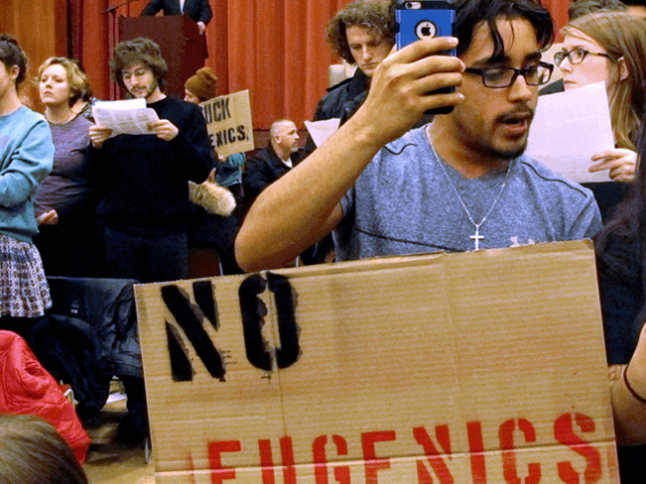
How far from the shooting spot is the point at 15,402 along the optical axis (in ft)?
11.1

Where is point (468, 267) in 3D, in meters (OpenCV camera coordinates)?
(0.16, 0.03, 1.23)

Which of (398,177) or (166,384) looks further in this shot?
(398,177)

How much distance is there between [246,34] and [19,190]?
5295 mm

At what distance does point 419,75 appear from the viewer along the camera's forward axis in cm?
131

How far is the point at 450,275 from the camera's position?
4.05ft

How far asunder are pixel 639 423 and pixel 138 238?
3.63 m

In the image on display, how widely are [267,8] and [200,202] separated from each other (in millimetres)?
3994

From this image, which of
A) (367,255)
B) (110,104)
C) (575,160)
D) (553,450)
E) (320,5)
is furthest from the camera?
(320,5)

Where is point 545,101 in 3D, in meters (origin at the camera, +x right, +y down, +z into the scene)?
(0.46, -0.29, 2.28)

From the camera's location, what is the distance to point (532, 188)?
1544 mm

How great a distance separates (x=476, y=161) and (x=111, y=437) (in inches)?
137

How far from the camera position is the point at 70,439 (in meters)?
3.52

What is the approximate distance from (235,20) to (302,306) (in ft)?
26.4

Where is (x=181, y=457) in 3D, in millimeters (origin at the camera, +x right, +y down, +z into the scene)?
(-165, 251, 1292)

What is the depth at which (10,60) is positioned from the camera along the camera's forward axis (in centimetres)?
420

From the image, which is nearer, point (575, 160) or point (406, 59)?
point (406, 59)

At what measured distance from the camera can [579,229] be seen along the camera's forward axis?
152 centimetres

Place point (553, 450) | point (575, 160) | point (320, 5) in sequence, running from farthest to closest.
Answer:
1. point (320, 5)
2. point (575, 160)
3. point (553, 450)

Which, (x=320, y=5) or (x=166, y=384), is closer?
(x=166, y=384)

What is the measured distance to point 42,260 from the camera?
4.89 metres

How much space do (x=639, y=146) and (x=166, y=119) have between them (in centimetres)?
345

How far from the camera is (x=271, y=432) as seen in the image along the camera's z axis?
1.27 metres
